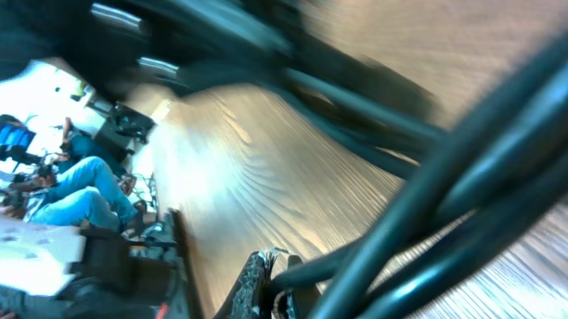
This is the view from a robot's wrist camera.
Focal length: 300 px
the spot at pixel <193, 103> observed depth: 29.0in
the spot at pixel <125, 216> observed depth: 69.0in
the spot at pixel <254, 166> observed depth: 18.2in
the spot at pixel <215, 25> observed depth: 2.8in
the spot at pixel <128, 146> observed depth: 123.7in
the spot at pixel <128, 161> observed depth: 124.7in
